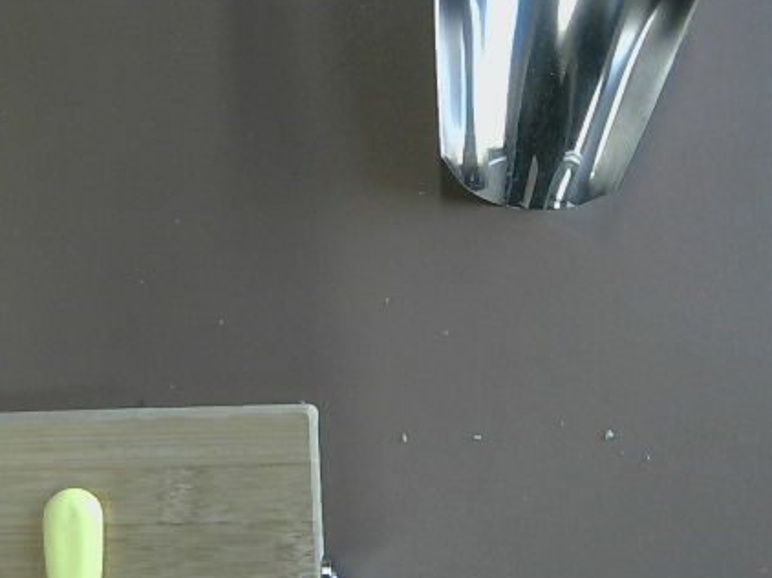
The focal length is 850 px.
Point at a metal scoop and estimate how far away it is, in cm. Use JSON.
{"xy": [573, 4], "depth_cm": 31.3}
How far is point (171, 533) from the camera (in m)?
0.326
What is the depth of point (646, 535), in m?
0.335
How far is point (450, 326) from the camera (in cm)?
33.8
